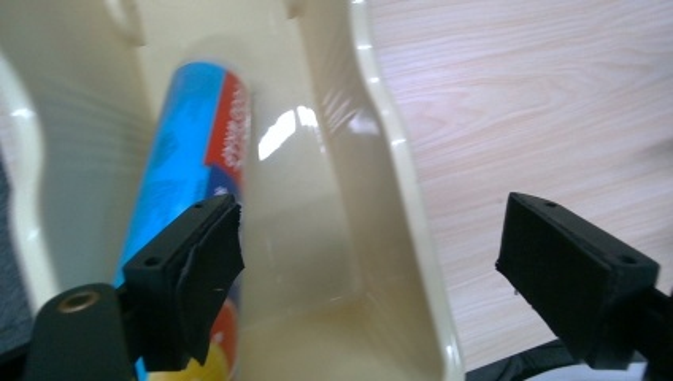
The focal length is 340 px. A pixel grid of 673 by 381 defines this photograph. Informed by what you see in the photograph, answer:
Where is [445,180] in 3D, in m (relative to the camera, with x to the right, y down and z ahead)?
(0.103, -0.009, 0.322)

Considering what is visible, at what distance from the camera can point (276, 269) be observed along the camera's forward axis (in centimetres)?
29.7

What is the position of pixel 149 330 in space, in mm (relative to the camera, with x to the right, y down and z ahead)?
(-37, 28, 68)

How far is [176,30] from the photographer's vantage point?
28.3 cm

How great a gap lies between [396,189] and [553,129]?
0.267 m

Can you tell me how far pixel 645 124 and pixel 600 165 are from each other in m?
0.069

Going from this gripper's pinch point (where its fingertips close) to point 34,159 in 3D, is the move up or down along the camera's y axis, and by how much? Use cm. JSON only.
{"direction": "up", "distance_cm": 2.0}

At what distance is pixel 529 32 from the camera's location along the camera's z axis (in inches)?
13.23

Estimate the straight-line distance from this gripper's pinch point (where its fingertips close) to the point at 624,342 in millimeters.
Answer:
69

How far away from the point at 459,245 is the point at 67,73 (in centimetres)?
31.9

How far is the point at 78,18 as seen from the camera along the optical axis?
21.6 cm

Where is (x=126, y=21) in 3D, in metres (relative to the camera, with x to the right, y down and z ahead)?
(-0.166, -0.134, 0.271)

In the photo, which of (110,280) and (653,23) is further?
(653,23)

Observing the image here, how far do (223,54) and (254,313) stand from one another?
0.222 meters

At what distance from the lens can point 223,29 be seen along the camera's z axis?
11.38 inches

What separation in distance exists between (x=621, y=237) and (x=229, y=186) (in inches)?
15.49

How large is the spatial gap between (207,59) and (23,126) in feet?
0.544

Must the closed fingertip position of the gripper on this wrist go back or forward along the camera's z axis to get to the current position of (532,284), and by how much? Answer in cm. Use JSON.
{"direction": "back", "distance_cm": 2.7}

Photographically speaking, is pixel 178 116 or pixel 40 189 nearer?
pixel 40 189

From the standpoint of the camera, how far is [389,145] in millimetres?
157

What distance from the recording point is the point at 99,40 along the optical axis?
0.763 ft

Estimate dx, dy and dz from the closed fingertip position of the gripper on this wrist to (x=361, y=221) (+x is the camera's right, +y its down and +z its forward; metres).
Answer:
(0.010, 0.019, 0.162)

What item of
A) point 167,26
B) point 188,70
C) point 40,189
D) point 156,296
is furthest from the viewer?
point 167,26

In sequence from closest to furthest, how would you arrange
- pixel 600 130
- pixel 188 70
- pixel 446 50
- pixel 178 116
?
pixel 178 116, pixel 188 70, pixel 446 50, pixel 600 130

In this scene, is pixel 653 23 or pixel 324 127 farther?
pixel 653 23

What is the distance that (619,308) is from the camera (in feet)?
0.209

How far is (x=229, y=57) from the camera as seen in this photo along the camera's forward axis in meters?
0.290
